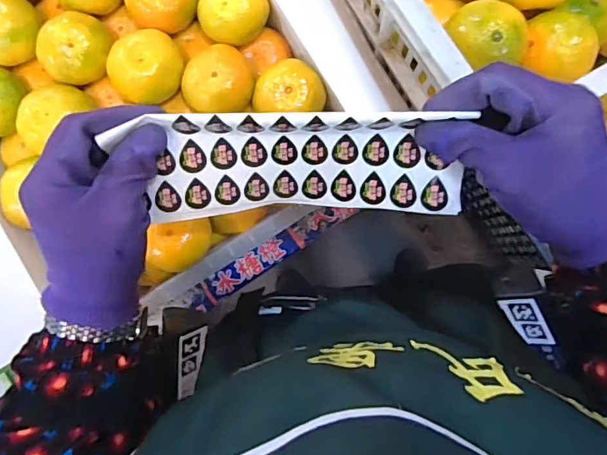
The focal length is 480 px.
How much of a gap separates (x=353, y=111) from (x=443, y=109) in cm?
16.2

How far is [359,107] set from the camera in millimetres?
435

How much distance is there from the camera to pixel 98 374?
0.961 feet

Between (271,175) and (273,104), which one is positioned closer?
(271,175)

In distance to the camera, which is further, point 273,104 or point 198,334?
point 273,104

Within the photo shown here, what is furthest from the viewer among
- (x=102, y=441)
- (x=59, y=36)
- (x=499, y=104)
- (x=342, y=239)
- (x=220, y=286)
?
(x=342, y=239)

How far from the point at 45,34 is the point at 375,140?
12.90 inches

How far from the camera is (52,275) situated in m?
0.293

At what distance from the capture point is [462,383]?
251 mm

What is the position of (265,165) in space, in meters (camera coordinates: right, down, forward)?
(-0.026, -0.043, 0.321)

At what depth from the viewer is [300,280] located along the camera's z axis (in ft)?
4.290

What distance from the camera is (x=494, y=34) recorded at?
355mm

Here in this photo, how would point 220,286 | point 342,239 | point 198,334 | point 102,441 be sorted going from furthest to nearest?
point 342,239 → point 220,286 → point 198,334 → point 102,441

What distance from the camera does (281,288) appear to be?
1.332 meters

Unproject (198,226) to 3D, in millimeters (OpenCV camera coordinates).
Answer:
(-98, -4, 450)

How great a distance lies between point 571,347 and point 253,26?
1.180ft

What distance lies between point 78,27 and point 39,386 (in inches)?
12.07

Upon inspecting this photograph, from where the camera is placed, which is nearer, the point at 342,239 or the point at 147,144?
the point at 147,144

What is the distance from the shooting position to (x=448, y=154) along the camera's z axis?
29.0cm

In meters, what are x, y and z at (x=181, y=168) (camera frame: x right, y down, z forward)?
(-0.081, -0.041, 0.312)

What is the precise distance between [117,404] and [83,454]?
0.037m

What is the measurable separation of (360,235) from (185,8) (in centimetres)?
92.5

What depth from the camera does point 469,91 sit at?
10.62 inches
